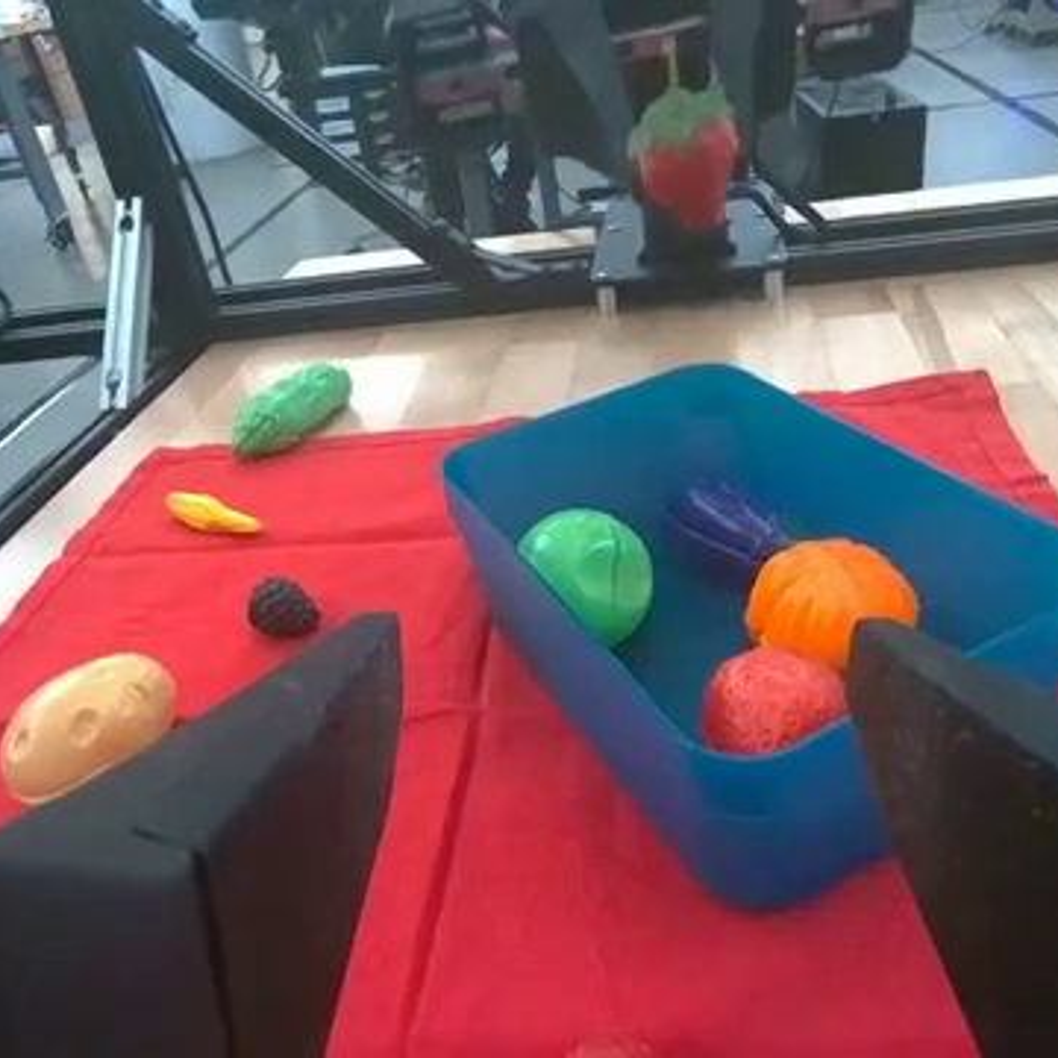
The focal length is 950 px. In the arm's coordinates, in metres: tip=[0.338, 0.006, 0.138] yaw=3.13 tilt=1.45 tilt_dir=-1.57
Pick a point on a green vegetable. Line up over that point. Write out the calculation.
Green vegetable: at (286, 412)
Where the gripper would land: below the image
Gap right in the image ≈ -0.162 m
Gap up in the image ≈ 0.403 m
Image right, in the arm's axes = (cos(yaw), sin(yaw)) = (cos(3.13), sin(3.13)) = (-1.000, 0.012)
Image up, in the arm's axes = (-sin(yaw), cos(yaw)) = (-0.012, -1.000)
Move = gap right · image right + gap up · image up = -0.162 · (-1.000, 0.012) + 0.403 · (-0.012, -1.000) = (0.157, -0.405) m
Target = tip + move = (0.338, 0.006) + (0.157, -0.405) = (0.495, -0.399) m
Length of the move = √(0.157² + (-0.405)²) = 0.434 m
Lined up before moving (within 0.02 m)? 0.434 ≥ 0.02, so no
